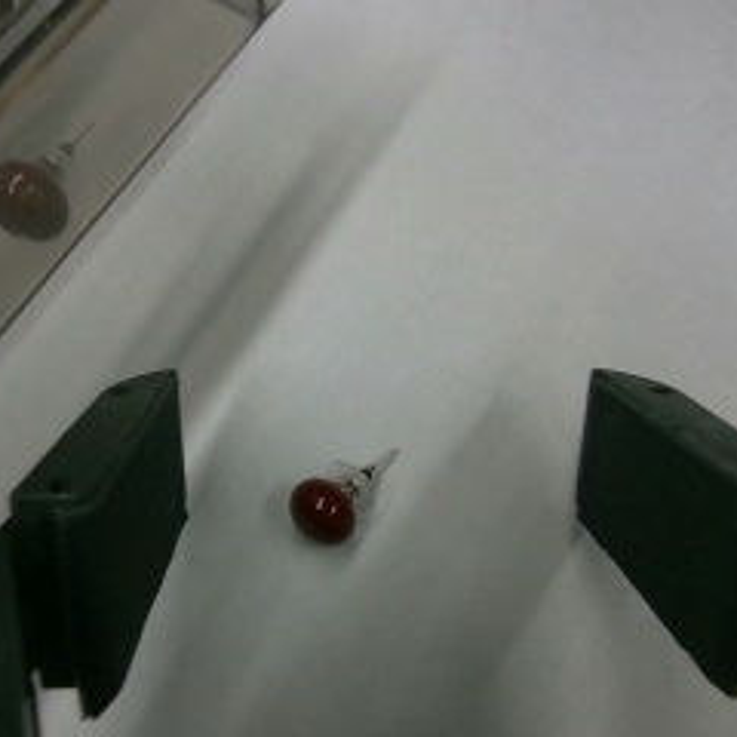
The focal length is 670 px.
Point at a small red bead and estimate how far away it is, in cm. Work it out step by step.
Location: (320, 508)
Opposite edges: (290, 511), (354, 511)
Apparent span = 354 - 290 = 64 px
True span ≈ 1.0 cm
Depth = focal length · true span / apparent span = 670 · 1.0 / 64 = 10.5 cm
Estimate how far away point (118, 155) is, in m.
0.092
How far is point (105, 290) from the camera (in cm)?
13.3
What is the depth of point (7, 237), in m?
0.080
